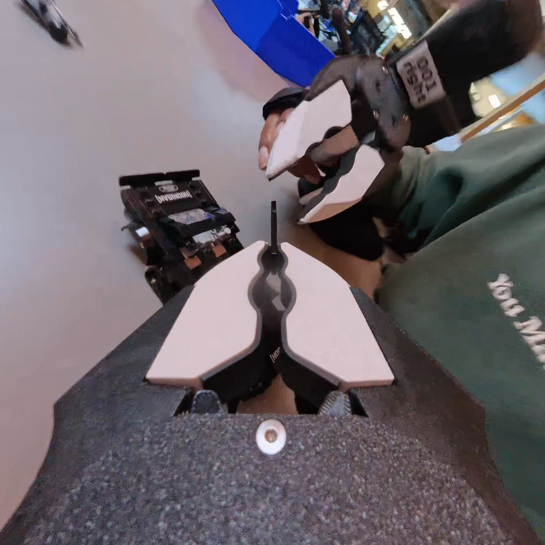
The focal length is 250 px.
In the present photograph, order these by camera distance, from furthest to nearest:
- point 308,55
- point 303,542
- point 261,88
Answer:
point 308,55 > point 261,88 > point 303,542

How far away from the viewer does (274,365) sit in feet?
0.629

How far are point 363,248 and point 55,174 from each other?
35.5 centimetres

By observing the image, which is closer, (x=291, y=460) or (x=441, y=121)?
(x=291, y=460)

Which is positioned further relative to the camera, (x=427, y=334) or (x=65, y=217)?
(x=427, y=334)

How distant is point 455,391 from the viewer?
62 mm

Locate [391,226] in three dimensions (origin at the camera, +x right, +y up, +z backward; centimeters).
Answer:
(23.3, 9.3, -48.6)

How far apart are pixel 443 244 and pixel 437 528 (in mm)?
354

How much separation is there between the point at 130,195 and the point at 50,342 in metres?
0.090

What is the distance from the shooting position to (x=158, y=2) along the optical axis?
0.345 m

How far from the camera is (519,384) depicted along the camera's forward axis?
0.710 ft

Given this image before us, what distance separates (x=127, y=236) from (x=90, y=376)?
5.09 inches

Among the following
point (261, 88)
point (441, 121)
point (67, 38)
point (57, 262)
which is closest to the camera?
point (57, 262)

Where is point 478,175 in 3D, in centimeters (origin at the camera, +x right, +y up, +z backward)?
(28.1, 13.4, -33.5)

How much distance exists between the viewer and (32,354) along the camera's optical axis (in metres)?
0.120

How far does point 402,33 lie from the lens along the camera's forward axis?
175.46 inches

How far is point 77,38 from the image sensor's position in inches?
8.53

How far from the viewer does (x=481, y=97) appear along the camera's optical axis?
4.288 m

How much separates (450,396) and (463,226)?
33.9 centimetres

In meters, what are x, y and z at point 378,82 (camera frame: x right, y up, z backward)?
(0.083, 0.149, -0.189)

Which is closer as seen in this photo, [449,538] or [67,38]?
[449,538]

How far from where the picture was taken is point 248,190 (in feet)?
0.928

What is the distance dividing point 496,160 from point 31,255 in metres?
0.507
